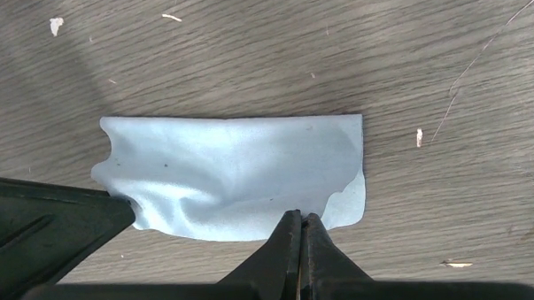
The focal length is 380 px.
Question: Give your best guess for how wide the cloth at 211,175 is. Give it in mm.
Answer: Maybe 63 mm.

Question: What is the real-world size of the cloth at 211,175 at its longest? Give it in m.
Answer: Estimated 0.137 m.

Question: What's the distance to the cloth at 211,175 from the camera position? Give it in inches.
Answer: Somewhere near 7.7 in.

